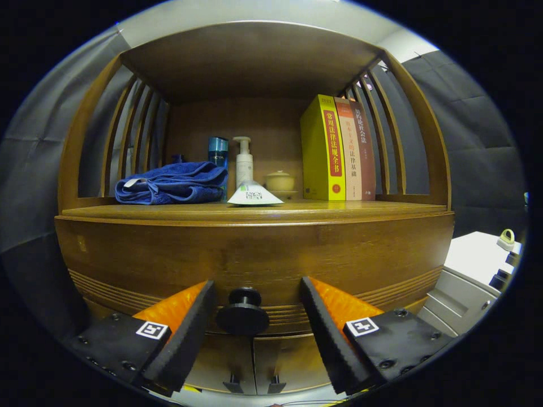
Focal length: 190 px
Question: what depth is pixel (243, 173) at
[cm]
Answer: About 50.0 cm.

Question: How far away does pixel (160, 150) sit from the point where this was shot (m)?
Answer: About 0.477 m.

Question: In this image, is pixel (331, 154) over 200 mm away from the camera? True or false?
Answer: True.

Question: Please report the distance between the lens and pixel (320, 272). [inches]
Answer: About 6.5 in.

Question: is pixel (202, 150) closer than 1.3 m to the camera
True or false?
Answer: True.

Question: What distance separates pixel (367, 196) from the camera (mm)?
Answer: About 411 mm.

